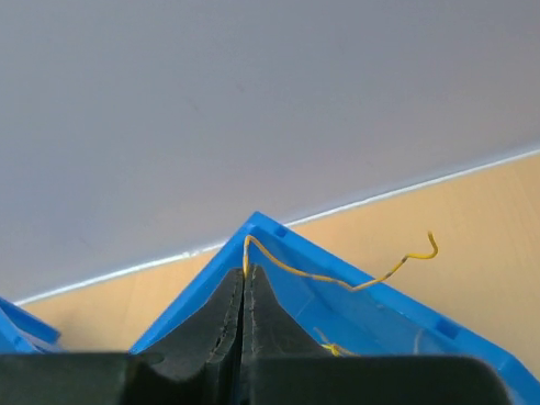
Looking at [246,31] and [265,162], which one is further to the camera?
[265,162]

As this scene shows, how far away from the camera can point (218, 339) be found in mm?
84

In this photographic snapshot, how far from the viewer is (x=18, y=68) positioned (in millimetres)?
357

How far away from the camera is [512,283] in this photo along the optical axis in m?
0.324

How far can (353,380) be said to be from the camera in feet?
0.106

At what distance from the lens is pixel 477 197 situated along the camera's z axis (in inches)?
15.35

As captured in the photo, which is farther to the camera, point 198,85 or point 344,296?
point 198,85

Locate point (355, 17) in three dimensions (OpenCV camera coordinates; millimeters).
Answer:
(61, -134, 319)

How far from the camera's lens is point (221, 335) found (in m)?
0.086

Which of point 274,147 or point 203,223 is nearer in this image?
point 274,147

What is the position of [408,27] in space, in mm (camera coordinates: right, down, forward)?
(102, -128, 324)

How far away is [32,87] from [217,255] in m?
0.219

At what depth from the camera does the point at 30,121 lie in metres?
0.395

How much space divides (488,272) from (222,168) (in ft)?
0.827

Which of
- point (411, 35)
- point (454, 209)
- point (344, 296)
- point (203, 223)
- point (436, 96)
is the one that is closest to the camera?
point (344, 296)

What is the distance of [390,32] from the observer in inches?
12.85

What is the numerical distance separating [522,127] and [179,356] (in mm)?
397

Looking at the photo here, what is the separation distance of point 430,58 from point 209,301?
0.990 ft

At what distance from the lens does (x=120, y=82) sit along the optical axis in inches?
14.33

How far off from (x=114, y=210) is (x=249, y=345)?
0.432 m

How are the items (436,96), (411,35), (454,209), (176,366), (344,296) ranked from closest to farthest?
(176,366)
(344,296)
(411,35)
(436,96)
(454,209)

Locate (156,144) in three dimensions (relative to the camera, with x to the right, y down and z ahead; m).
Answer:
(-0.107, -0.055, 0.410)

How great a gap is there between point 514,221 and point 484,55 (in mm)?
135
